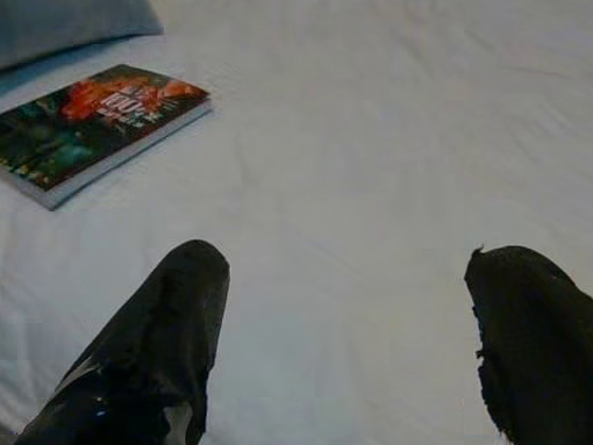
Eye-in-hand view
[request] In this picture, how far from the camera is the book seen at <79, 128>? A rough figure will do. Write numbers in words.
[reply] forty-four centimetres
[request] Depth estimate for the spot at pixel <515, 295>, please. A rough figure will do. Write numbers in words.
[reply] eight centimetres
[request] Could you estimate how far the spot at pixel <492, 271> is from the camera? A rough figure will do. Write numbers in words.
[reply] nine centimetres
[request] Which one is less deep in the scene, the spot at pixel <355, 423> or the spot at pixel <195, 116>?
[reply] the spot at pixel <355, 423>
[request] Could you work out the distance between the spot at pixel <195, 116> and the book seen at <79, 128>? A rough figure will do. Write numbers in words.
[reply] eleven centimetres
[request] How far away does the spot at pixel <465, 163> sit from the point where this was shot? A rough figure will do. Write numbers in words.
[reply] forty-five centimetres
